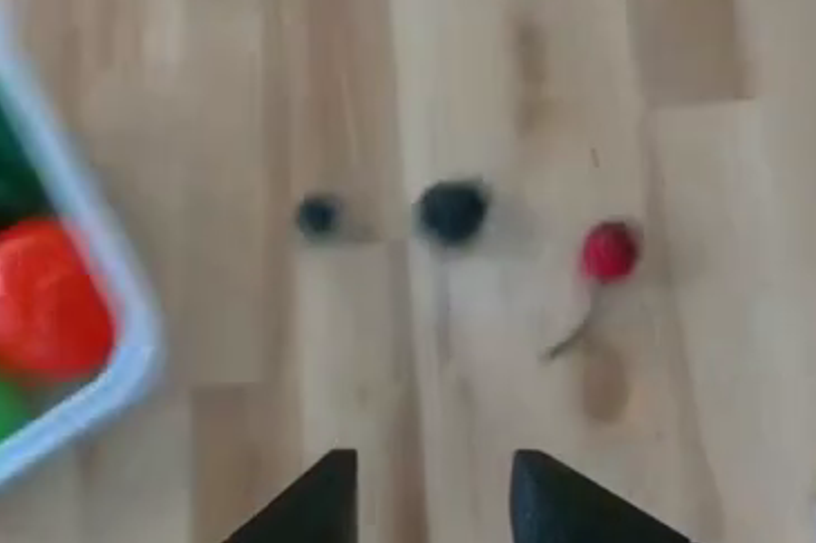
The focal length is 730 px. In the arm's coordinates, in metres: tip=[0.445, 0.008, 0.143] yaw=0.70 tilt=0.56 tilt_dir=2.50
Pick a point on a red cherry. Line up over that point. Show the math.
Red cherry: pixel (611, 253)
Spot straight below the gripper: (470, 496)
Error right in the picture ≈ 0.052 m
Error up in the picture ≈ 0.085 m
Picture right, in the arm's axes = (cos(yaw), sin(yaw)) = (cos(0.70), sin(0.70)) = (0.765, 0.644)
Picture up, in the arm's axes = (-sin(yaw), cos(yaw)) = (-0.644, 0.765)
Move = error right × picture right + error up × picture up = 0.052 × (0.765, 0.644) + 0.085 × (-0.644, 0.765) = (-0.015, 0.099) m
New position = tip + move = (0.445, 0.008) + (-0.015, 0.099) = (0.430, 0.107) m
Distance to move = √((-0.015)² + 0.099²) = 0.100 m
Lined up already (within 0.02 m)? 0.100 ≥ 0.02, so no
